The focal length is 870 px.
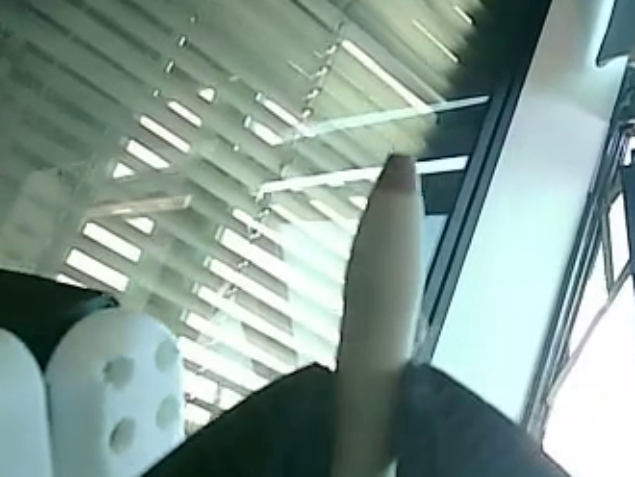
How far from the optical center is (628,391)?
105.4cm

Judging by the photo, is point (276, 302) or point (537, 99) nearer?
point (276, 302)

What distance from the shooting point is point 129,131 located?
2.373 ft

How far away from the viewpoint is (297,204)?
81.2cm

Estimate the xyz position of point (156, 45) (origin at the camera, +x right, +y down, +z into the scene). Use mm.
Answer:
(-131, -159, 731)

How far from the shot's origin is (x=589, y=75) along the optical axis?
992 millimetres

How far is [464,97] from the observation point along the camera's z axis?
90.7 cm

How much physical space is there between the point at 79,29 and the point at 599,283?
64.7 cm

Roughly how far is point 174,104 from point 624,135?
57.2cm

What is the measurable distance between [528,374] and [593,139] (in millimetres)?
293

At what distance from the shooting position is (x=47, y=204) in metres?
0.687

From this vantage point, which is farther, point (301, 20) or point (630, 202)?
point (630, 202)

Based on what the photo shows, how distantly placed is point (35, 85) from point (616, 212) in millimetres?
679

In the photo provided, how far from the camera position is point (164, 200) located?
74.1cm

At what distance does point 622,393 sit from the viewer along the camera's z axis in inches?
41.27

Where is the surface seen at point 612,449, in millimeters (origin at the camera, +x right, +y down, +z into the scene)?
(360, 258, 1033)

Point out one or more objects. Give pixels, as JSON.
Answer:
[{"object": "pen", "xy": [380, 295]}]

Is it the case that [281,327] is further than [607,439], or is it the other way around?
[607,439]
